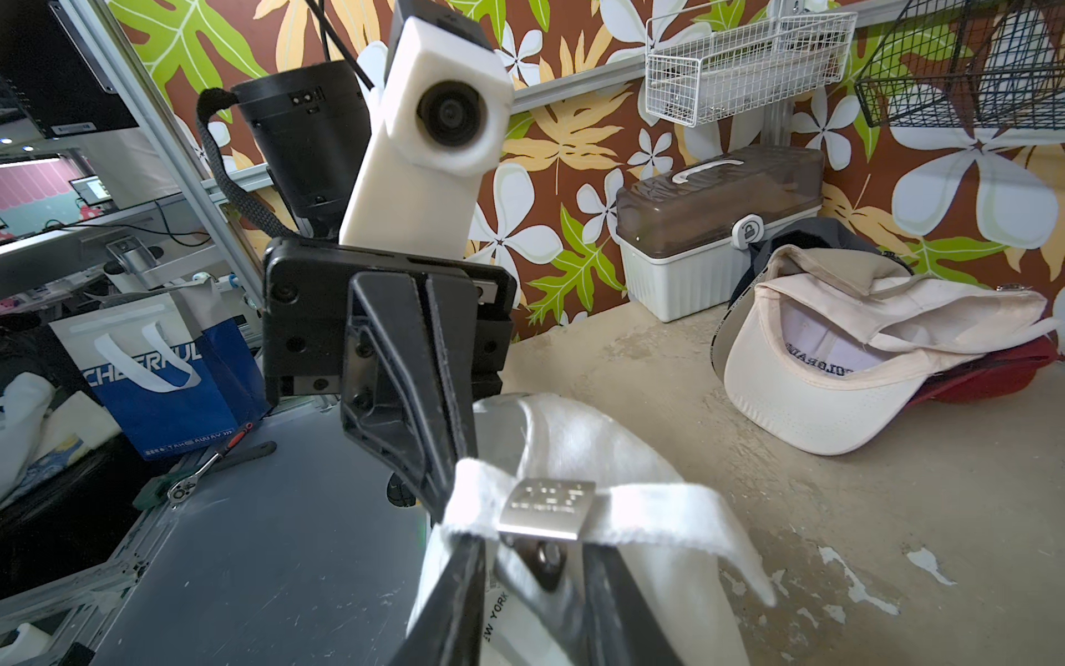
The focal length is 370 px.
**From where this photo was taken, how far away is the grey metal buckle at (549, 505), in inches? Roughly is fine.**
Depth: 3 inches.

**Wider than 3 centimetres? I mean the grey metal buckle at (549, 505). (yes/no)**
no

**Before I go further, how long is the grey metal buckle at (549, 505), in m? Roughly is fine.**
I'd say 0.02 metres.

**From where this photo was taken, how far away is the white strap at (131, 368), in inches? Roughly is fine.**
Roughly 25 inches from the viewpoint.

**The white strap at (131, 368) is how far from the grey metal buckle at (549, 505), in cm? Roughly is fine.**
Around 89 centimetres.

